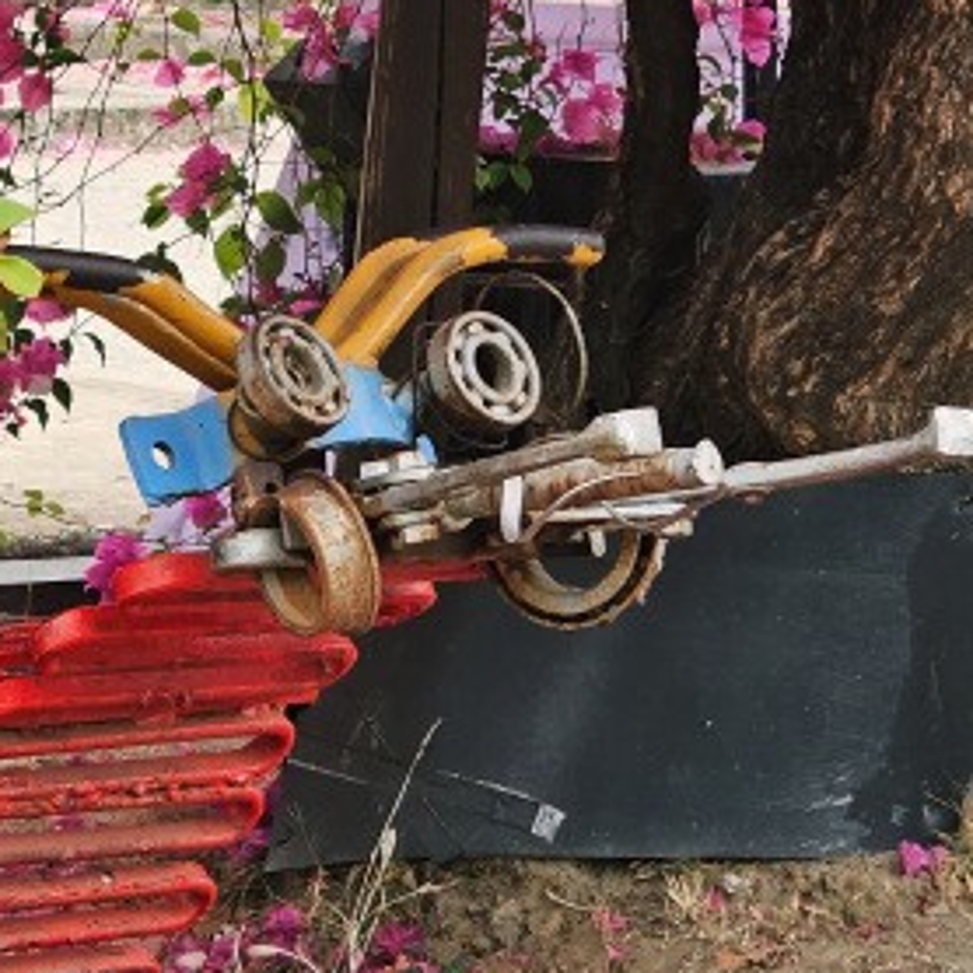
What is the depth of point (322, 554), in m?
4.629
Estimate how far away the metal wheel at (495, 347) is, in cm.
603.1
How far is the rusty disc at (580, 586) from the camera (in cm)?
514.8
